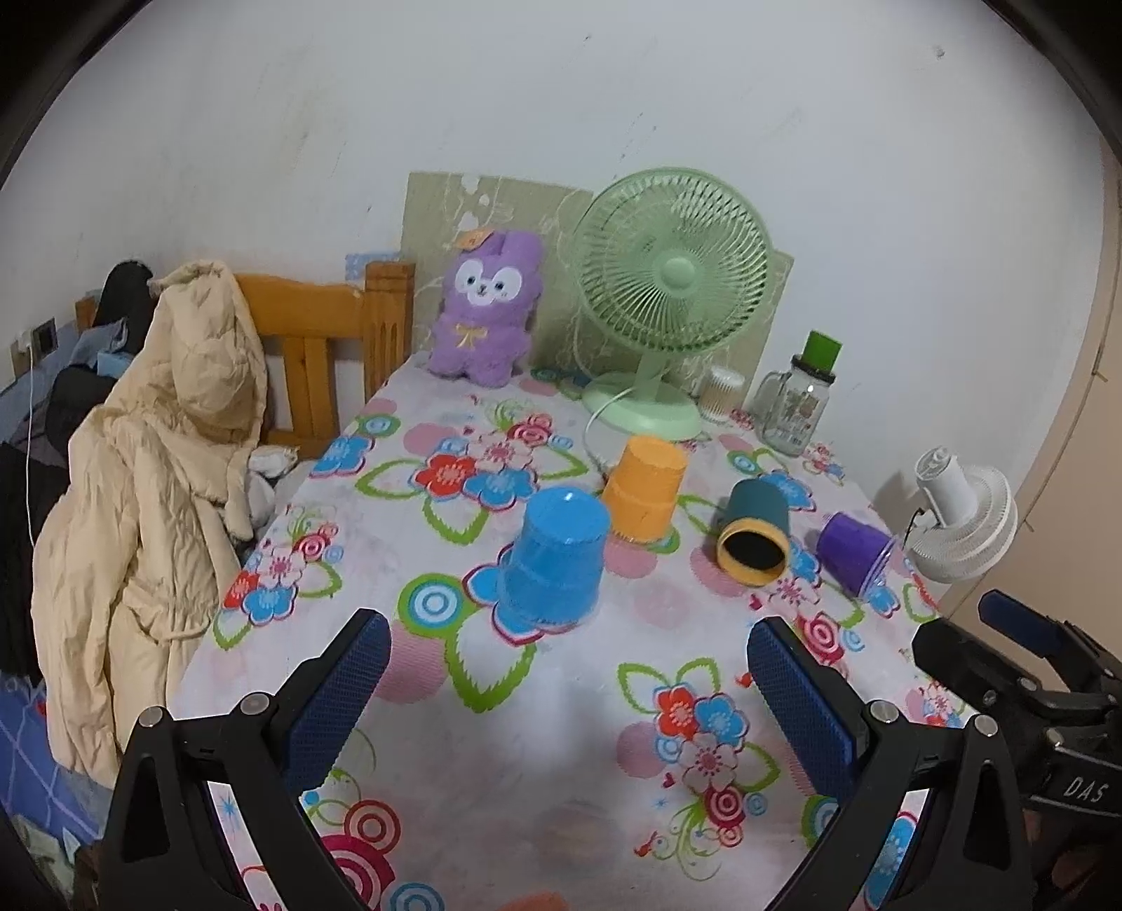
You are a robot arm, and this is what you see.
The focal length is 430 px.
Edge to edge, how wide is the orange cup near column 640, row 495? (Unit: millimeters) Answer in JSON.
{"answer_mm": 58}
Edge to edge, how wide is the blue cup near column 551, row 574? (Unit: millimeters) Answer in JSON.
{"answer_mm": 60}
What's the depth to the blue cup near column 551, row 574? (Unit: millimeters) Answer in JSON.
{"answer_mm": 261}
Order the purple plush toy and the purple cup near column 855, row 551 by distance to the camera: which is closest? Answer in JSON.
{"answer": "purple cup"}
